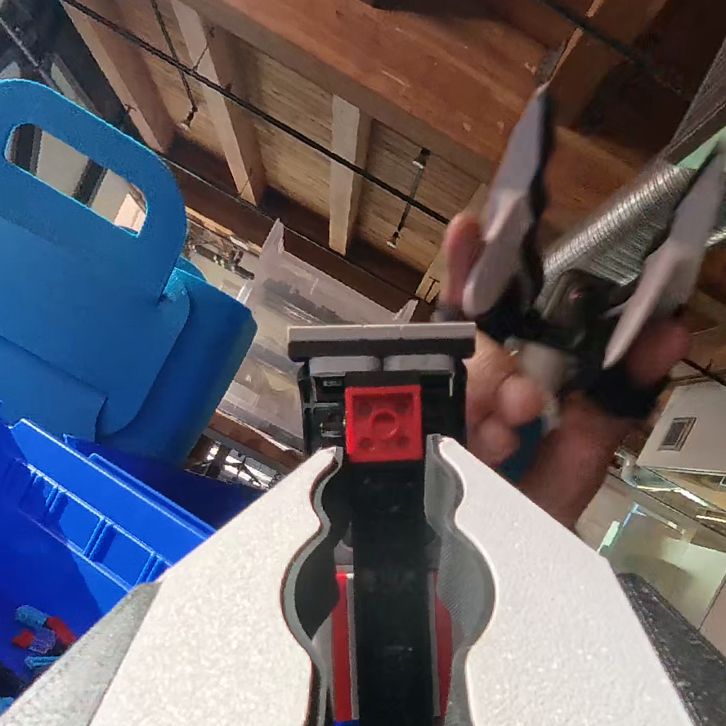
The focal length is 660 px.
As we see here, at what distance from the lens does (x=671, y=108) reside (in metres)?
3.932

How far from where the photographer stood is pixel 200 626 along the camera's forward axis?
0.082m

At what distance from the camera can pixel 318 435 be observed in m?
0.142

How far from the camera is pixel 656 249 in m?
0.286

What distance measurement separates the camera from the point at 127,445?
57.2cm

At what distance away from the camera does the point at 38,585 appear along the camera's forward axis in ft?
1.333

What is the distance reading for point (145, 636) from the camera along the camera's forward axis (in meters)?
0.080

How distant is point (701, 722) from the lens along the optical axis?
2.52 inches
